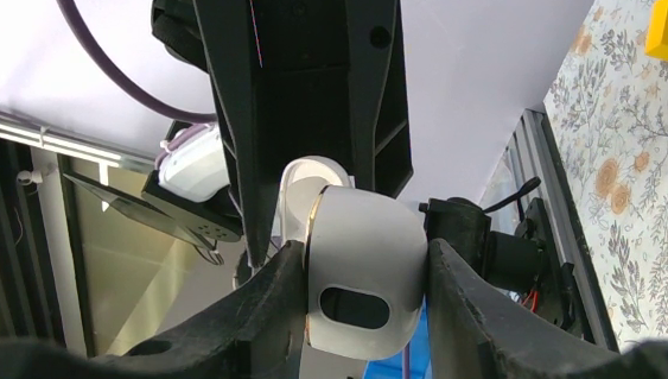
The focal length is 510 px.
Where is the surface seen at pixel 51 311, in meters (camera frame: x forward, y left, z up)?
(3.813, 2.020, -0.877)

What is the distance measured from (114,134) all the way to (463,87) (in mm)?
635

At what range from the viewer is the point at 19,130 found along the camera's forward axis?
3.204 ft

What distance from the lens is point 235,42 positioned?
19.2 cm

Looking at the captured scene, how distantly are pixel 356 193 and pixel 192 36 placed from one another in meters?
0.199

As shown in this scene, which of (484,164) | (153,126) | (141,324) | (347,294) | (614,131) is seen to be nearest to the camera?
(347,294)

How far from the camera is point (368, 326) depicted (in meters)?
0.131

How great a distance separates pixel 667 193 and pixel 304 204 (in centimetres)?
35.0

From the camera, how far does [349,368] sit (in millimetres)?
2558

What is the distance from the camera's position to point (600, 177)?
493mm

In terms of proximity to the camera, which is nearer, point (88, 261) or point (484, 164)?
point (484, 164)

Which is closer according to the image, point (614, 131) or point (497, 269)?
point (614, 131)

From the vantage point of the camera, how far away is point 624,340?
390 millimetres

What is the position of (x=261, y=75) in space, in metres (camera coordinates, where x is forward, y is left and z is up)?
(0.207, 0.029, 0.046)

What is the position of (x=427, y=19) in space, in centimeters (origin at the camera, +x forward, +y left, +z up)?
(73.2, -13.6, 24.6)

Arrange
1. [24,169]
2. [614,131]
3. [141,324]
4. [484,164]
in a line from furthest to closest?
1. [141,324]
2. [24,169]
3. [484,164]
4. [614,131]

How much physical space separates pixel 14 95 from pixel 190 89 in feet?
1.125

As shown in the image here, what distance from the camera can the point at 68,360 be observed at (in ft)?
0.120

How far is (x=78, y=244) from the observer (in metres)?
3.662

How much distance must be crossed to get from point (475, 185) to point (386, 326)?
2.634ft

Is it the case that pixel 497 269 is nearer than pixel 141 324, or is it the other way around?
pixel 497 269

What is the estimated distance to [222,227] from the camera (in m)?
0.558

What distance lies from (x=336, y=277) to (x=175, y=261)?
149.38 inches
